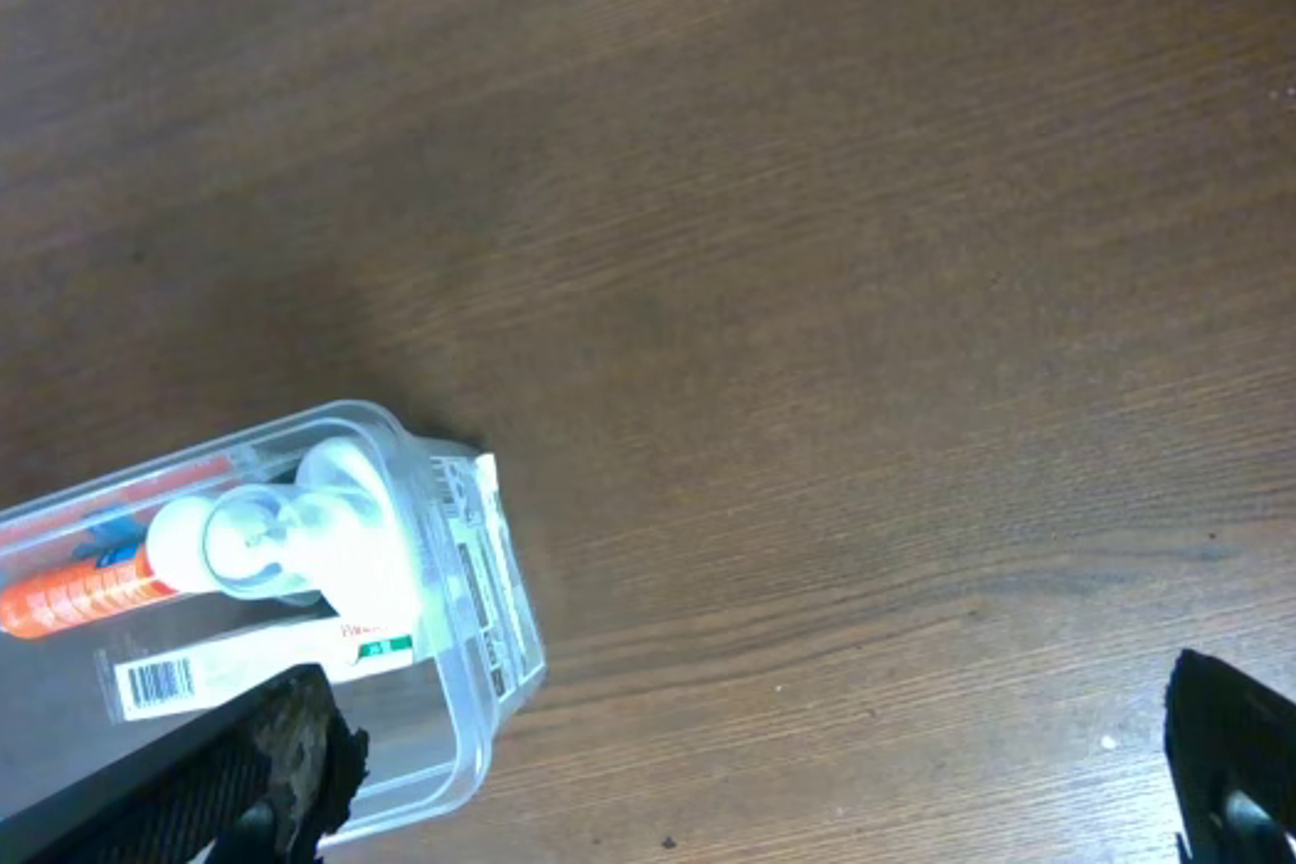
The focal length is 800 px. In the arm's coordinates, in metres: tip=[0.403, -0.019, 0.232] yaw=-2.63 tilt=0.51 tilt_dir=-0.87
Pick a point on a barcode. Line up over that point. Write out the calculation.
Barcode: at (161, 680)
Going straight down, the gripper lands at: (786, 541)
Error right in the picture ≈ -0.238 m
Error up in the picture ≈ -0.051 m
Picture right, in the arm's axes = (cos(yaw), sin(yaw)) = (cos(-2.63), sin(-2.63)) = (-0.872, -0.490)
Picture up, in the arm's axes = (-sin(yaw), cos(yaw)) = (0.490, -0.872)
Move = error right × picture right + error up × picture up = -0.238 × (-0.872, -0.490) + (-0.051) × (0.490, -0.872) = (0.183, 0.161) m
Goal = tip + move = (0.403, -0.019) + (0.183, 0.161) = (0.586, 0.142) m
Distance to move = √(0.183² + 0.161²) = 0.244 m
Lined up before the move (within 0.02 m)? 0.244 ≥ 0.02, so no
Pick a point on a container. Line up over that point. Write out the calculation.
Container: at (45, 699)
Going straight down, the gripper lands at: (786, 541)
Error right in the picture ≈ -0.345 m
Error up in the picture ≈ -0.078 m
Picture right, in the arm's axes = (cos(yaw), sin(yaw)) = (cos(-2.63), sin(-2.63)) = (-0.872, -0.490)
Picture up, in the arm's axes = (-sin(yaw), cos(yaw)) = (0.490, -0.872)
Move = error right × picture right + error up × picture up = -0.345 × (-0.872, -0.490) + (-0.078) × (0.490, -0.872) = (0.263, 0.237) m
Goal = tip + move = (0.403, -0.019) + (0.263, 0.237) = (0.666, 0.218) m
Distance to move = √(0.263² + 0.237²) = 0.354 m
Lined up before the move (within 0.02 m)? 0.354 ≥ 0.02, so no
